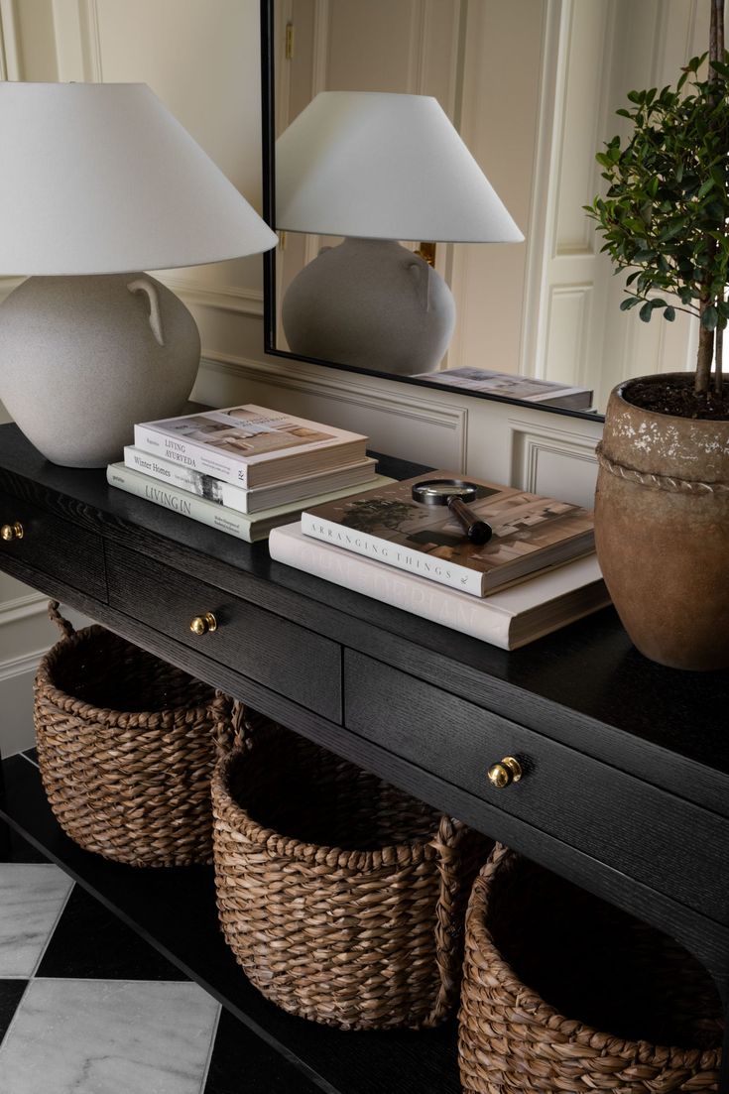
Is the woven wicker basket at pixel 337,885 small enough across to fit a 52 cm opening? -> yes
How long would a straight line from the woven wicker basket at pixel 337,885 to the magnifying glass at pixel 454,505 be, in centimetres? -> approx. 49.0 cm
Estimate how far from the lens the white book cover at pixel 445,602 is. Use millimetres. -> approx. 1771 mm
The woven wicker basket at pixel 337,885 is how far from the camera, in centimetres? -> approx. 200.8 cm
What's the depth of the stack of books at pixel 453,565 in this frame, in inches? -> approx. 69.8 in
